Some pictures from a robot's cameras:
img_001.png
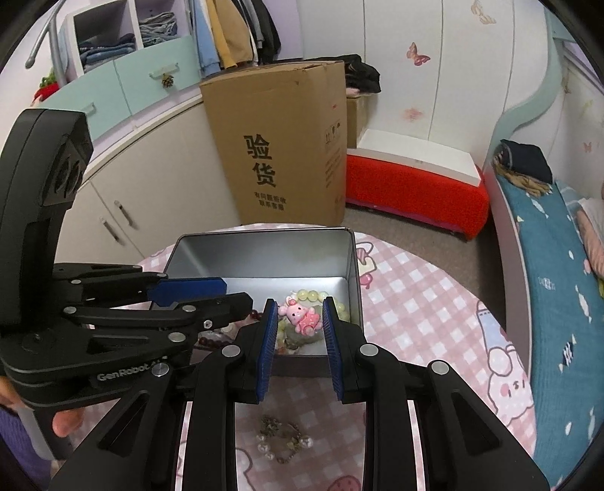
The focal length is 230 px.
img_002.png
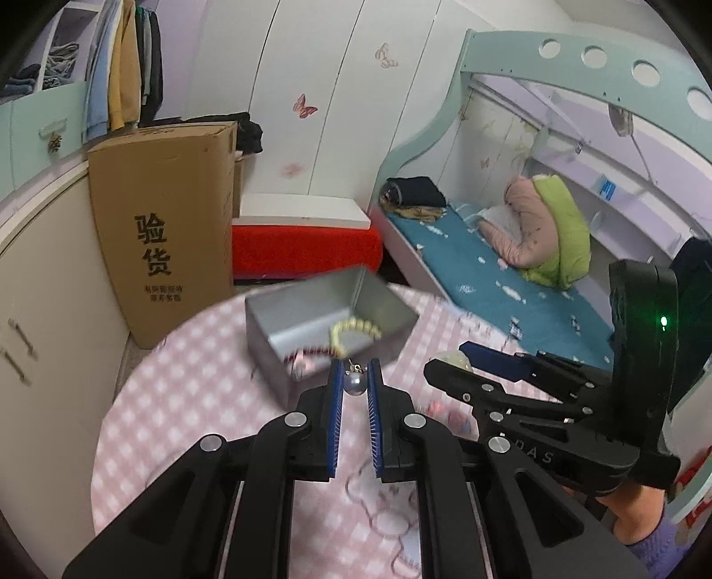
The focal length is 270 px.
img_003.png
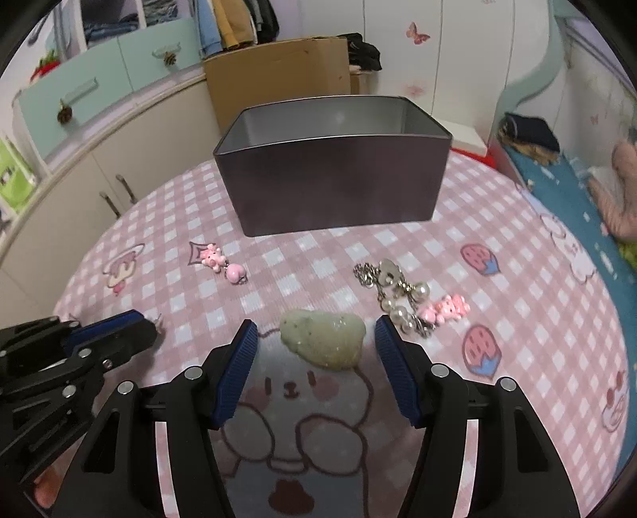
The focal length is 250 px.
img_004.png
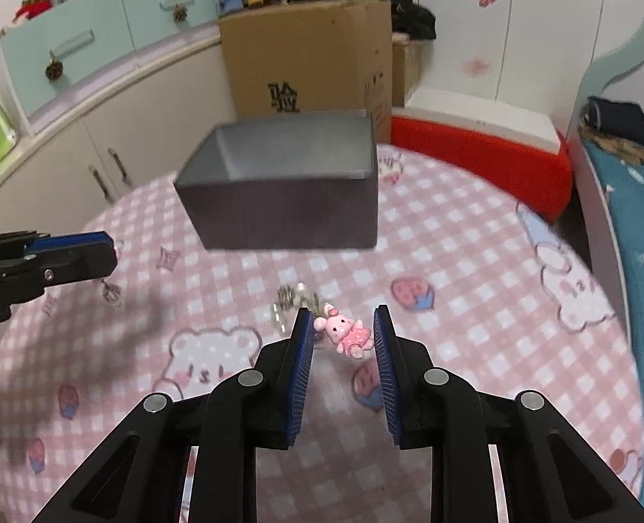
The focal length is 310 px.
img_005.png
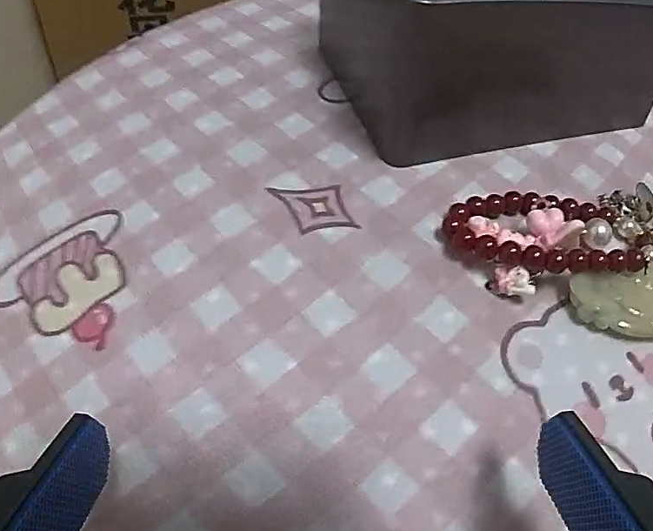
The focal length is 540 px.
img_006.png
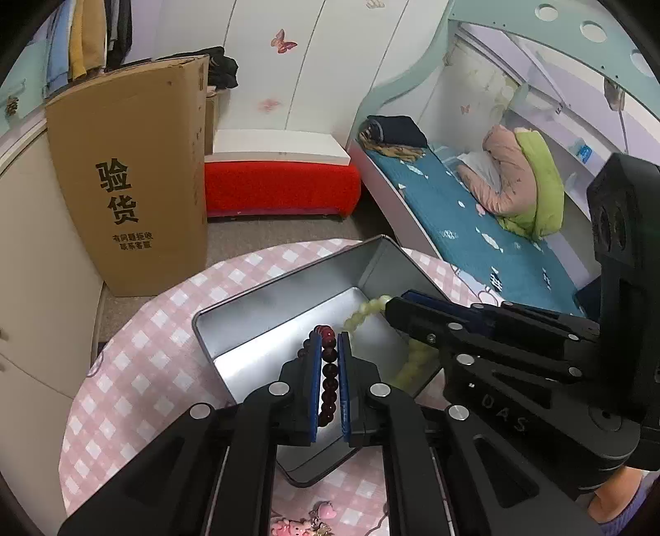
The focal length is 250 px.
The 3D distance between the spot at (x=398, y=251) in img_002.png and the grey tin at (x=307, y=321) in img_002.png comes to one hundred eight centimetres.
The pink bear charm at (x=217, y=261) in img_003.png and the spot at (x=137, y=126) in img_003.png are sixty-nine centimetres apart.
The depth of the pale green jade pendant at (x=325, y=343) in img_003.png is eleven centimetres.
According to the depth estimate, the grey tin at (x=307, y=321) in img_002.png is thirty-one centimetres from the camera.
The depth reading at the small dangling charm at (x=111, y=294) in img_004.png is twenty-three centimetres.
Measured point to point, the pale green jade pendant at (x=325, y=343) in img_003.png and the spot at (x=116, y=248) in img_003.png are twenty-two centimetres apart.
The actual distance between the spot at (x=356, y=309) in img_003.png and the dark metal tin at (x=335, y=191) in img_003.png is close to seven centimetres.
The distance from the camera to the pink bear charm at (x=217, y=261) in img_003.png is sixteen centimetres.
